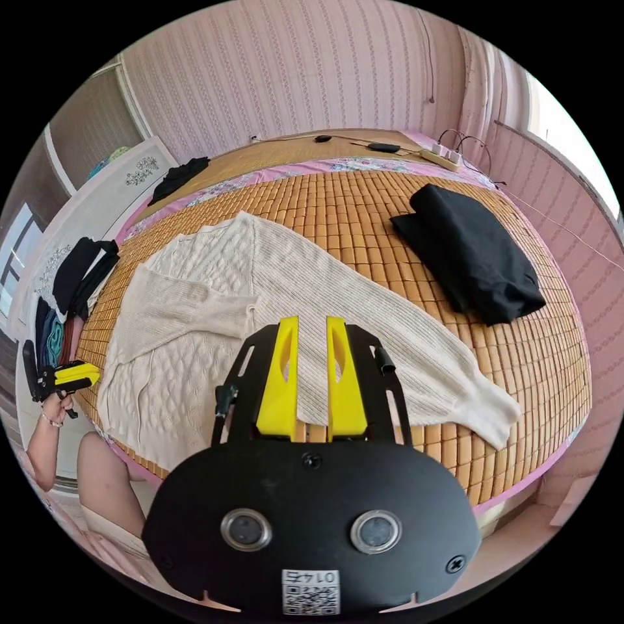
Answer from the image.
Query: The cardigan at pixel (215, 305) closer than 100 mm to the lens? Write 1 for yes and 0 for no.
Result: 0
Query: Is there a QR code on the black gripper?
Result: Yes, on a white label.
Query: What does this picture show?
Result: A gripper with yellow fingers is held over a cream knit garment spread on a bed covered with a woven, tile-like mat.
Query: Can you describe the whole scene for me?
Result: A fisheye view shows a bedroom with pink patterned walls and a bed covered by a brown tiled mat. A cream knit garment lies spread out on the mat, with a folded black item to its right and more dark clothes at the left edge. A black gripper with yellow fingers fills the lower middle, and a person's hand holds a similar device on the left.
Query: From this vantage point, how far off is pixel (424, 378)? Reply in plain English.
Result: Looking through the camera, pixel (424, 378) is about 187 mm away.
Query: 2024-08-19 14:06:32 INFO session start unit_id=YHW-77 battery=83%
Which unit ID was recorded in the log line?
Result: YHW-77
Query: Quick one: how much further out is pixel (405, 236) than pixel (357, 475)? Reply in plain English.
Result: Seen from the camera, pixel (405, 236) lies further off than pixel (357, 475) by about 239 mm.
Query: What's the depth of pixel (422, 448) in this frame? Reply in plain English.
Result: Measured from the camera, pixel (422, 448) is 153 mm away.
